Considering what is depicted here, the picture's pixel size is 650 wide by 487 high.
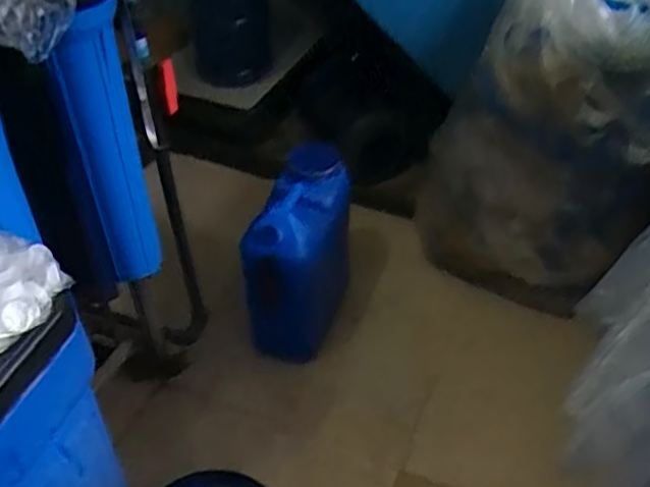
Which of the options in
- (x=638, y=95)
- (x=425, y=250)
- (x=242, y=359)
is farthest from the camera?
(x=425, y=250)

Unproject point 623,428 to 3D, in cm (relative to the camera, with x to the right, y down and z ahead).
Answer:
(41.4, 25.7, 93.7)

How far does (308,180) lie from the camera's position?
1351 mm

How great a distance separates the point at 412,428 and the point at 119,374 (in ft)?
2.218

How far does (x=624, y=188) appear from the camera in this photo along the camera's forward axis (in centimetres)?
126.8

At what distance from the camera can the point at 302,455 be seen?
62.21 inches

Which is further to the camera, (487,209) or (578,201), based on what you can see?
(487,209)

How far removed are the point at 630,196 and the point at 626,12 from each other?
335 mm

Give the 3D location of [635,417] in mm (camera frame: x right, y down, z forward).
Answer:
(423, 237, 918)

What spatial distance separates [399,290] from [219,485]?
2.607 feet

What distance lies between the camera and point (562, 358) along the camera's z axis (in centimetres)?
157.2

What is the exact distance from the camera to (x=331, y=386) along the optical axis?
1.562 meters

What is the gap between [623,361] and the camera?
1032 millimetres

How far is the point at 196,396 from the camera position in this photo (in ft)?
4.971

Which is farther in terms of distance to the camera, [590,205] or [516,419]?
[516,419]

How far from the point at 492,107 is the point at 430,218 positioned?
0.377 m

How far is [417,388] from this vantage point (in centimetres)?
157.7

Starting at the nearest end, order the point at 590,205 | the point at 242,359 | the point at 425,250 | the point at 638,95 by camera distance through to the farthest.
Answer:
1. the point at 638,95
2. the point at 590,205
3. the point at 242,359
4. the point at 425,250

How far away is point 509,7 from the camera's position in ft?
4.253

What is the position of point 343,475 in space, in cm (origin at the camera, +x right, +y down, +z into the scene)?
(4.4, 54.3, 157.8)

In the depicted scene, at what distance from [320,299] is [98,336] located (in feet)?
1.597

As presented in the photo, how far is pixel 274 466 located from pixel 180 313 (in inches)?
17.05

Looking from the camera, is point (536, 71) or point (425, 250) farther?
point (425, 250)
